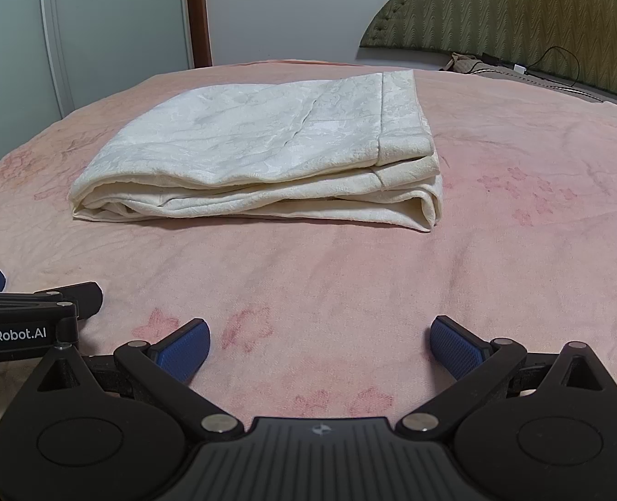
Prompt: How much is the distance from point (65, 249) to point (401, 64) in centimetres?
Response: 143.9 cm

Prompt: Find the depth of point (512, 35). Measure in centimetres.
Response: 101.4 cm

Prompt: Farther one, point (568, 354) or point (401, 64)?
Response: point (401, 64)

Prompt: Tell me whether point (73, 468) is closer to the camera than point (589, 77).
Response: yes

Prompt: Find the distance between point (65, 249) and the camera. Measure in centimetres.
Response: 20.1 cm

